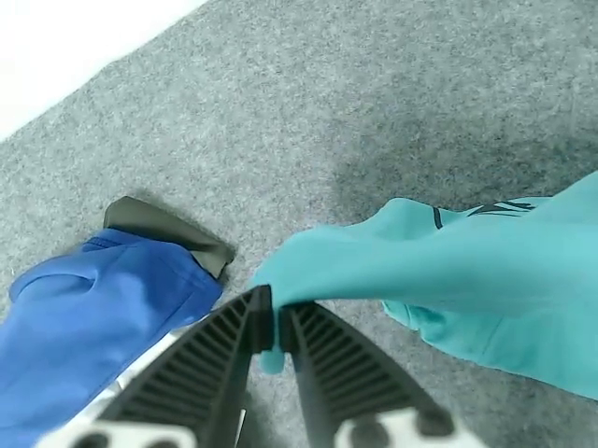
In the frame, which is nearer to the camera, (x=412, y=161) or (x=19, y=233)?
(x=412, y=161)

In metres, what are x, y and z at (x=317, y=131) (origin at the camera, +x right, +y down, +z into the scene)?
(0.016, -0.076, 0.342)

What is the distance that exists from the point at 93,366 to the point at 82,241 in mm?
166

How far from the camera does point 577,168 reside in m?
0.288

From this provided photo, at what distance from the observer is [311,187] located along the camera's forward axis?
0.335m

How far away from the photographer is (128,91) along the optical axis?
0.399 meters

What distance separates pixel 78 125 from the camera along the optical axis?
0.408 m

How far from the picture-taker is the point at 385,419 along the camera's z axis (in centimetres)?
7.8

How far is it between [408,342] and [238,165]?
0.633 ft

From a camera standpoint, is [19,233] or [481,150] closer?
[481,150]

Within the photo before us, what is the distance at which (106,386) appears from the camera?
0.841ft

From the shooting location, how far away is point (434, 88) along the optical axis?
0.323 m

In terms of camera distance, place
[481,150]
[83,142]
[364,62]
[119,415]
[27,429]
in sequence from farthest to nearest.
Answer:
[83,142], [364,62], [481,150], [27,429], [119,415]

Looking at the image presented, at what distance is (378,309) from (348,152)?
12.3cm

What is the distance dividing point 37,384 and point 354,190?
9.56 inches

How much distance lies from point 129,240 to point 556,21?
0.365 meters

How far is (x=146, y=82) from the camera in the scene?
15.57 inches

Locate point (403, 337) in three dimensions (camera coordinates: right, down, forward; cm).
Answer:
(7.5, 7.9, 29.8)

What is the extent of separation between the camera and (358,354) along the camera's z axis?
3.84 inches

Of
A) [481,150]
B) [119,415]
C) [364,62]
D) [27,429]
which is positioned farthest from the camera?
[364,62]

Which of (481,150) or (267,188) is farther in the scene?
(267,188)

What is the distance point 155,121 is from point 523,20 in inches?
12.26

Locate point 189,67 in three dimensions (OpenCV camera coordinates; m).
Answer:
(-0.098, -0.144, 0.386)
